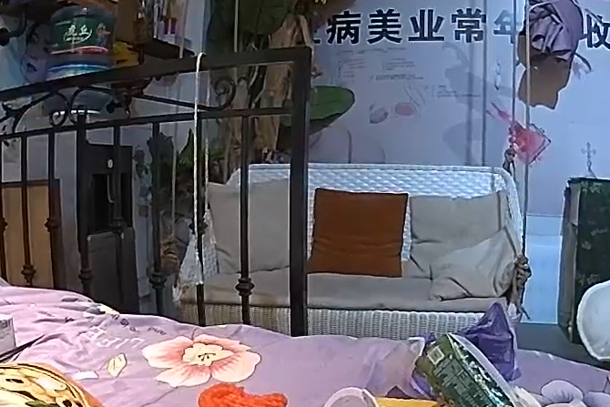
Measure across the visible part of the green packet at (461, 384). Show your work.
Physical size ≈ 5.5 cm
Opposite edges: (442, 401), (489, 361)
Apparent size = √((489 − 442)² + (401 − 361)²) = 62 px
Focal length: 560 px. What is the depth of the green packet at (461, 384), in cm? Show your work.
Depth = focal length × physical size / apparent size = 560 × 5.5 / 62 = 49.7 cm
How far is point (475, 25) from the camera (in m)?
2.689
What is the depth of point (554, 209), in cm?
277.0
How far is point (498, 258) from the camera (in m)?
1.744
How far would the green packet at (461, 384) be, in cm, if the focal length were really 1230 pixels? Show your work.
Depth = focal length × physical size / apparent size = 1230 × 5.5 / 62 = 109.1 cm
